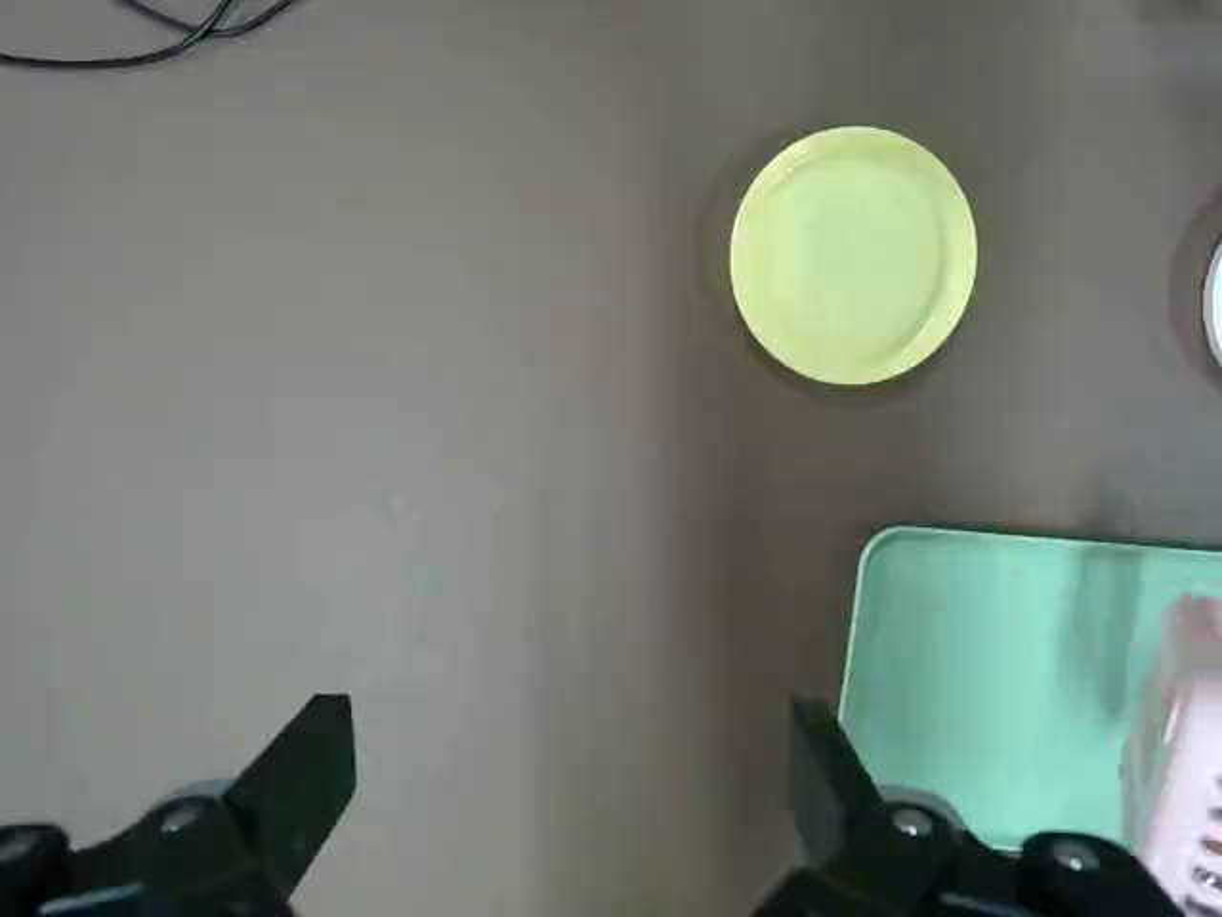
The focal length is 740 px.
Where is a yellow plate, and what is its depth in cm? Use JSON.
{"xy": [854, 230], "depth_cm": 55.4}
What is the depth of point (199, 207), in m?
0.533
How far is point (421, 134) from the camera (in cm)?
53.5
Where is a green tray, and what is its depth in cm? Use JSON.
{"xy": [1003, 648], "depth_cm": 60.1}
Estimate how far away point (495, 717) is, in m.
0.587
